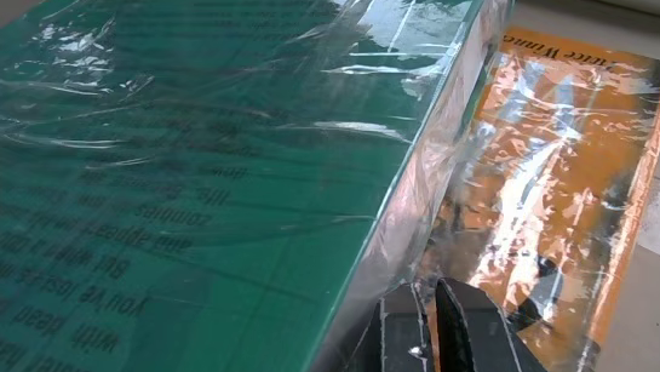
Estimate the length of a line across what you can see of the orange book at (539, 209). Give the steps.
True span ≈ 5.5 cm
Edge pixels: (454, 182), (635, 240)
Span in pixels = √((635 - 454)² + (240 - 182)²) = 190 px
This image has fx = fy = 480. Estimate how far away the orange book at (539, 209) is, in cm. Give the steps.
Distance = focal length × true span / span in pixels = 480 × 5.5 / 190 = 13.9 cm
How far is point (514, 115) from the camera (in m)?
0.157
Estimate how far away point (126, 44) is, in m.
0.150
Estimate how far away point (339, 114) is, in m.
0.110
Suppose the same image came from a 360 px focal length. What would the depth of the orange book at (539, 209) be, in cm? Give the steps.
Distance = focal length × true span / span in pixels = 360 × 5.5 / 190 = 10.4 cm
